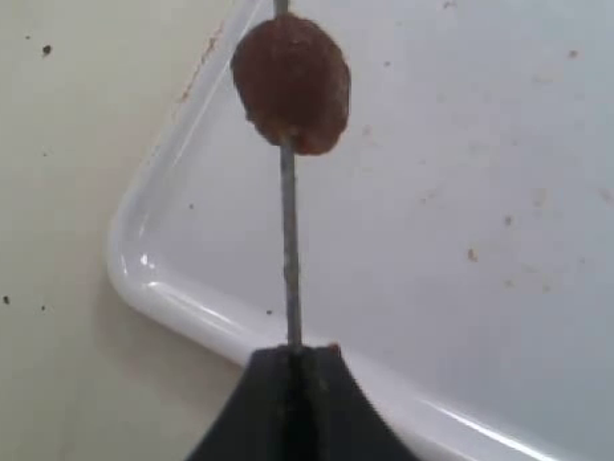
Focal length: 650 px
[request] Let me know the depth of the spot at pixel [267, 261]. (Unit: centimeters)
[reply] Roughly 23.5 centimeters.
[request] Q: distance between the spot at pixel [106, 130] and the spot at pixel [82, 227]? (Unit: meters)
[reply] My estimate is 0.045 meters.
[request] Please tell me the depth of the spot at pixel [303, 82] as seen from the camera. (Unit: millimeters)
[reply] Around 108 millimeters.
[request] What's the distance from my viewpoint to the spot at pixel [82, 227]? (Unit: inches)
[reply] Somewhere near 10.5 inches.
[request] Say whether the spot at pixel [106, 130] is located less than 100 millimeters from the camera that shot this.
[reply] nope
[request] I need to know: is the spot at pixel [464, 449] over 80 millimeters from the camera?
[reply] yep
